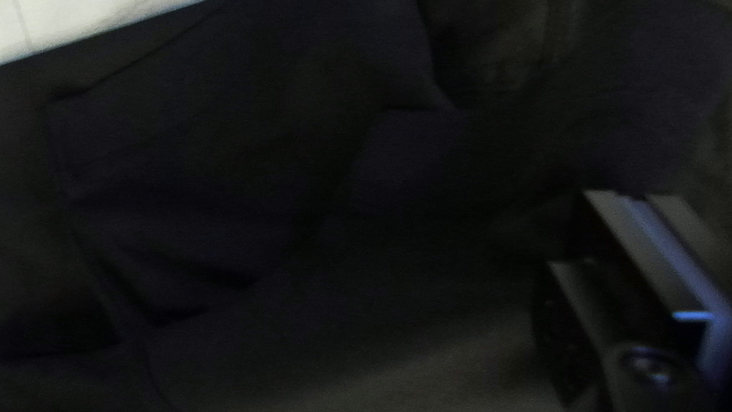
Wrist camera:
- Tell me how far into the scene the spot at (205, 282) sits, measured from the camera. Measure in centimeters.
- 32.9 cm
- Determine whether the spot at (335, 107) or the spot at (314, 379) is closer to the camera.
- the spot at (314, 379)
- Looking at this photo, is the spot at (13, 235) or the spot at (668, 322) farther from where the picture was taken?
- the spot at (13, 235)
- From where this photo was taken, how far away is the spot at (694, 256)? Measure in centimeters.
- 13.5 cm
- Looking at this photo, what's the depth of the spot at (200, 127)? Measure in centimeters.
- 33.0 cm
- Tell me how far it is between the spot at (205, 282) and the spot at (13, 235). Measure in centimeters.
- 9.6 cm
